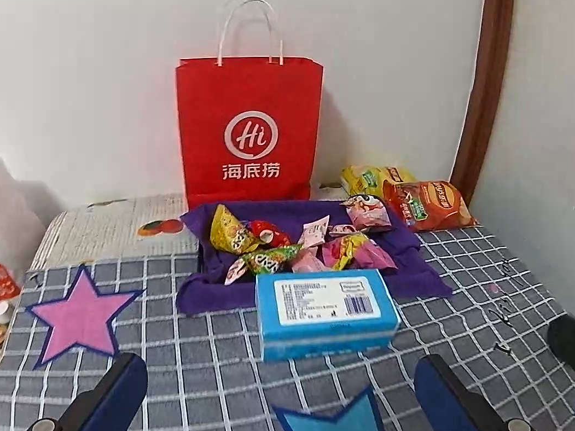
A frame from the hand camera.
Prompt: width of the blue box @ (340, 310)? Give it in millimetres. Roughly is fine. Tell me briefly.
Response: The breadth of the blue box @ (340, 310) is about 94mm.

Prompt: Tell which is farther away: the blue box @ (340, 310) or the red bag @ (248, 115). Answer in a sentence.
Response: Looking at the blue box @ (340, 310) and the red bag @ (248, 115), the one further back is the red bag.

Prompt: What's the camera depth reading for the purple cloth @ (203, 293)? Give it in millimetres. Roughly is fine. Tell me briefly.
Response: The purple cloth @ (203, 293) is at a depth of 408mm.

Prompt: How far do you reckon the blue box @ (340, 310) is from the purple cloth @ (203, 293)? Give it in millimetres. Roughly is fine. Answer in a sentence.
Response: The distance of the blue box @ (340, 310) from the purple cloth @ (203, 293) is about 168mm.

